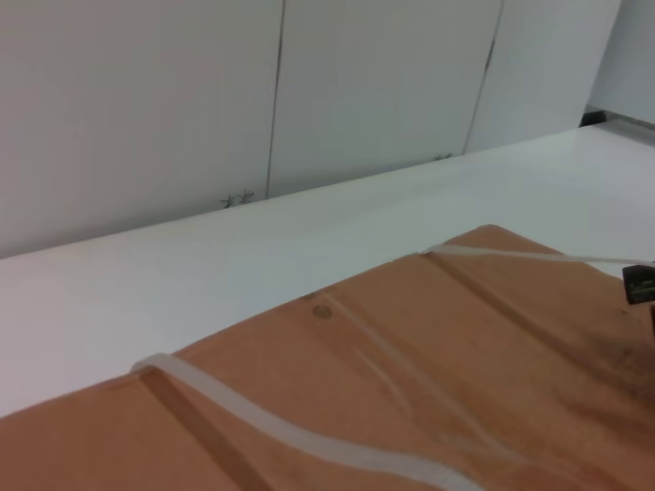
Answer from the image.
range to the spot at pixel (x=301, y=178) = 0.639 m
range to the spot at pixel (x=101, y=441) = 0.330 m
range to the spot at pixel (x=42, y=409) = 0.346 m
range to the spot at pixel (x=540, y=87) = 0.852 m
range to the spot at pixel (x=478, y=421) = 0.380 m
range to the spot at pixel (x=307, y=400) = 0.376 m
